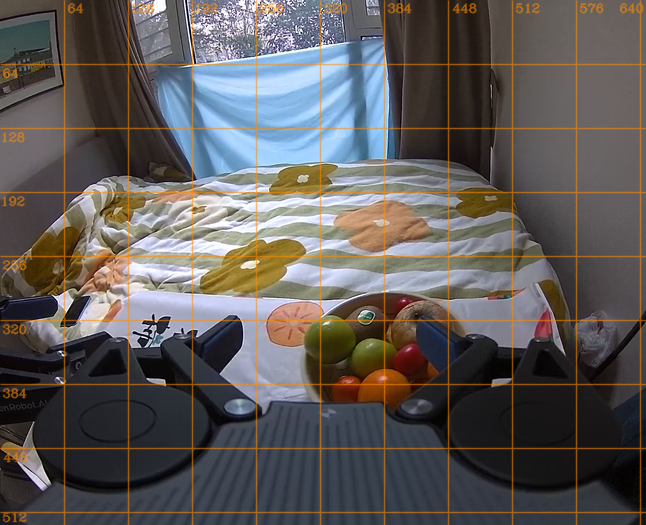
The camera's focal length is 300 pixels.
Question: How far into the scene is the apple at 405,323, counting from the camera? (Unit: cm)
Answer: 31.1 centimeters

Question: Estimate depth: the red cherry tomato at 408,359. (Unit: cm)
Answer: 27.3 centimeters

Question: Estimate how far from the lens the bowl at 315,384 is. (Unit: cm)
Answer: 30.0 centimeters

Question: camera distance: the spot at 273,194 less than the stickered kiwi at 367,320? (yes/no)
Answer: No

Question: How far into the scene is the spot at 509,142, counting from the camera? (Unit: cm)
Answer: 109.3 centimeters

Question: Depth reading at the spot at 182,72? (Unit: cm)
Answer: 134.3 centimeters

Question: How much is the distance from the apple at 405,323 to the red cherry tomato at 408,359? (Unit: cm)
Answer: 4.6 centimeters

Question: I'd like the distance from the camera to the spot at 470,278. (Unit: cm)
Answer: 67.1 centimeters

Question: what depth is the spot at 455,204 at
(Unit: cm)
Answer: 96.8 centimeters

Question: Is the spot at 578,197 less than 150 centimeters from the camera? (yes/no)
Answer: Yes

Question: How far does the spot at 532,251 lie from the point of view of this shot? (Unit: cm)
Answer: 68.0 centimeters

